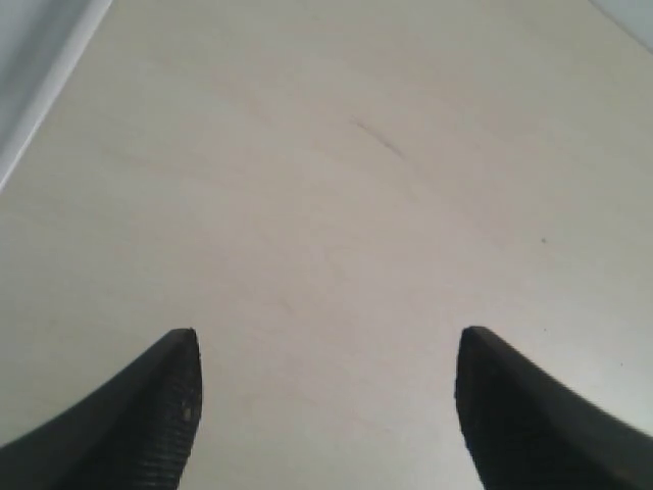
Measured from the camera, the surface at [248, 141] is 23.6 centimeters away.
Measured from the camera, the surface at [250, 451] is 23.5 centimeters away.
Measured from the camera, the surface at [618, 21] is 32.2 centimeters away.
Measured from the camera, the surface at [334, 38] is 25.4 centimeters away.
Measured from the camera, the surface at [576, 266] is 31.2 centimeters away.
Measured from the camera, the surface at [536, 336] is 30.0 centimeters away.
